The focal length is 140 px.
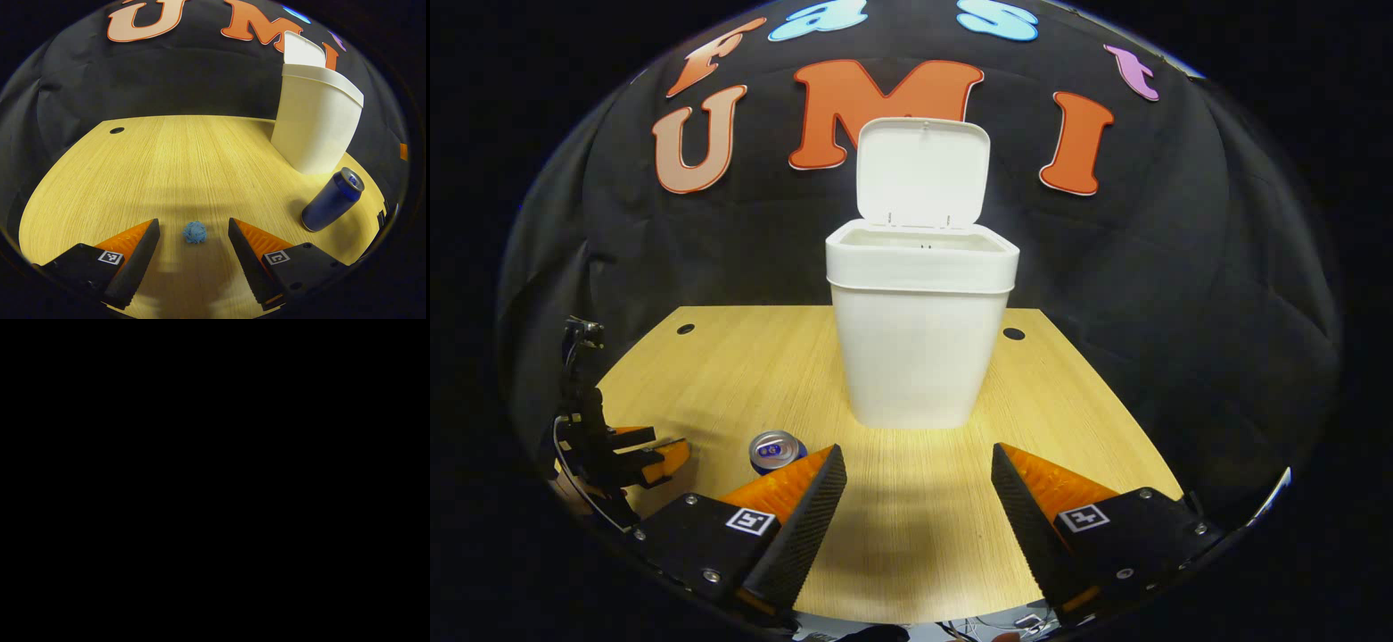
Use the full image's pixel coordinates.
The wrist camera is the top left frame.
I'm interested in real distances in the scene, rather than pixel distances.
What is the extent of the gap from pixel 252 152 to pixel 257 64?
38.0cm

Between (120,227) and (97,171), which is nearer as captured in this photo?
(120,227)

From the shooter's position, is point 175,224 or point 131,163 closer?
point 175,224

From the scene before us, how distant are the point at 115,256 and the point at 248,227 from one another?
0.122 meters

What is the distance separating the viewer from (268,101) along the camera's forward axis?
1.693ft

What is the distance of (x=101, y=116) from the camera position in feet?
1.391

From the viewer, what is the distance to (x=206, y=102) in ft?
1.655

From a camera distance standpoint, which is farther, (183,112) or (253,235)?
(183,112)

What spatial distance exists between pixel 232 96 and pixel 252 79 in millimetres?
114

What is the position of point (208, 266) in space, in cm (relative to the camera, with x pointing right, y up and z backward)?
(0.2, -14.4, -12.4)

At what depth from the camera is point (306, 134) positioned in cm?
25.9

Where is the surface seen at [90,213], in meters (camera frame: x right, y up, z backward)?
(-0.192, -0.101, -0.148)

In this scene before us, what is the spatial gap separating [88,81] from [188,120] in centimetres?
46.2

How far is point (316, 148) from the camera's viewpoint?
0.807 feet

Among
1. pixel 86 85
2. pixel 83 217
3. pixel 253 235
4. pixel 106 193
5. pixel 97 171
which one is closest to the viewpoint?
pixel 253 235

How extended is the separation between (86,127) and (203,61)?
21.98 inches

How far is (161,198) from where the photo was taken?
0.670 feet

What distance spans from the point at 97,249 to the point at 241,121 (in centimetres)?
57.1

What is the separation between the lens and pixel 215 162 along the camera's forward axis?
0.980 feet

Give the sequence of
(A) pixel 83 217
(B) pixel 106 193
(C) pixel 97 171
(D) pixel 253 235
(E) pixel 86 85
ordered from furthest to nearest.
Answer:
1. (E) pixel 86 85
2. (C) pixel 97 171
3. (B) pixel 106 193
4. (A) pixel 83 217
5. (D) pixel 253 235

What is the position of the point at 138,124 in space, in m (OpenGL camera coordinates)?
(-0.263, 0.143, -0.439)

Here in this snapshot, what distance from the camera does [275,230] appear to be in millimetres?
173

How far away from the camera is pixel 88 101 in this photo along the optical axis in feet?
1.161
